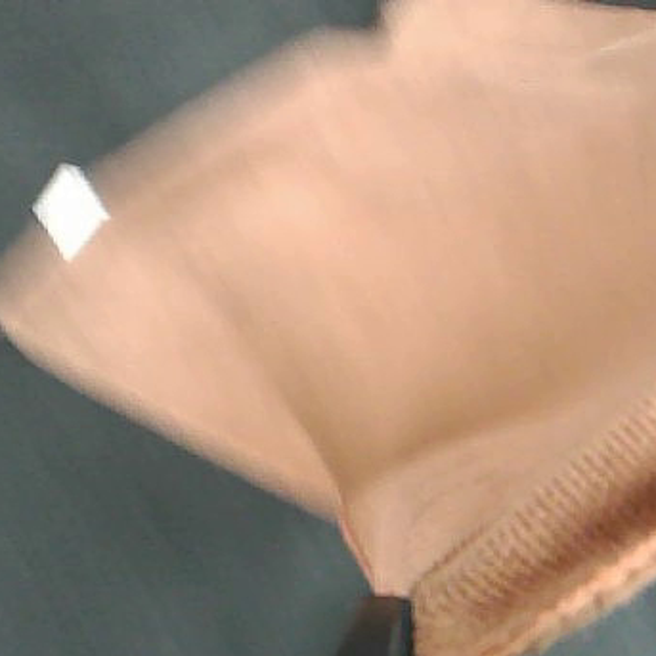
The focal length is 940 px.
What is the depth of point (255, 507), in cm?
43.1
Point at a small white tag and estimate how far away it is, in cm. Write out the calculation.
Position in the image: (69, 213)
Opposite edges: (44, 227), (95, 193)
Apparent span = sqrt((95 - 44)**2 + (227 - 193)**2) = 61 px
Physical span ~ 2.8 cm
Depth = focal length * physical span / apparent span = 940 * 2.8 / 61 = 43.1 cm
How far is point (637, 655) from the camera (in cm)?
41.1
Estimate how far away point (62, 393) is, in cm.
43.2
